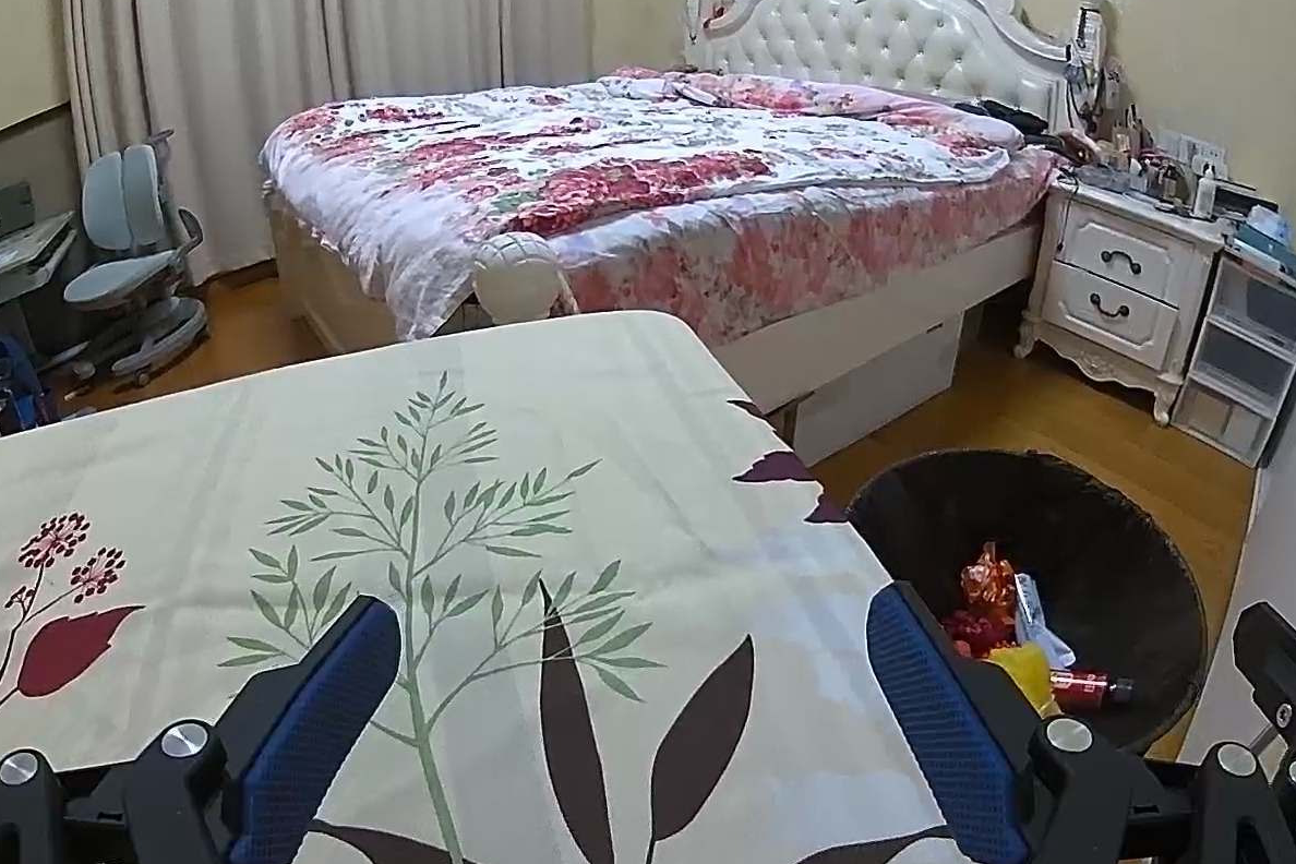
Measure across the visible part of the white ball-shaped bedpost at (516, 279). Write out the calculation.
Physical span ≈ 9.2 cm
Edges: (475, 294), (558, 264)
Span in pixels = √((558 - 475)² + (294 - 264)²) = 88 px
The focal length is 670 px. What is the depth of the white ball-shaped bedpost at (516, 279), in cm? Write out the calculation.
Distance from the camera = focal length × physical span / span in pixels = 670 × 9.2 / 88 = 70.0 cm
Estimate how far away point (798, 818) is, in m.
0.185
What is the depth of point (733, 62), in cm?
262.5
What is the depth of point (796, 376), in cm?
112.1
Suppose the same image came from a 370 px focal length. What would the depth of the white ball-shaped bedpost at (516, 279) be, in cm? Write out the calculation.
Distance from the camera = focal length × physical span / span in pixels = 370 × 9.2 / 88 = 38.7 cm
